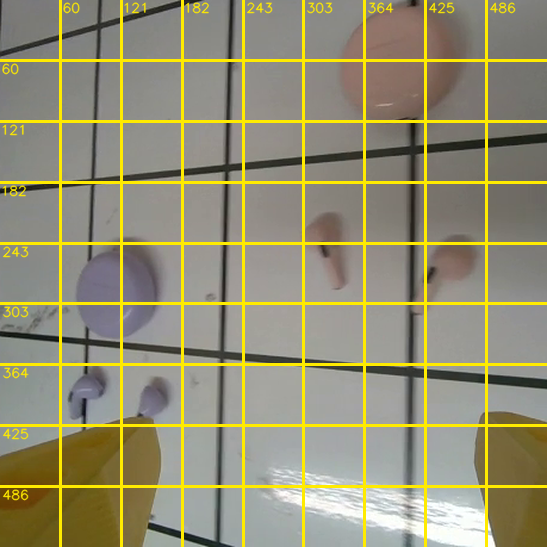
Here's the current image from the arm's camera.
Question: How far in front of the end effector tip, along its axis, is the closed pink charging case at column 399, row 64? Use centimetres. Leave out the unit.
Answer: 14.7

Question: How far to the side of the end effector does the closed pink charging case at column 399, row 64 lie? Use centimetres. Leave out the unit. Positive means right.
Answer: +3.6

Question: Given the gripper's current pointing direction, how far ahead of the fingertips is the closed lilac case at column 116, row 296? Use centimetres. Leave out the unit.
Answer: 15.5

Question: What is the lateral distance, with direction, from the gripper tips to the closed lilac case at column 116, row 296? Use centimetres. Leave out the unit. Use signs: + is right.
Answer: -10.7

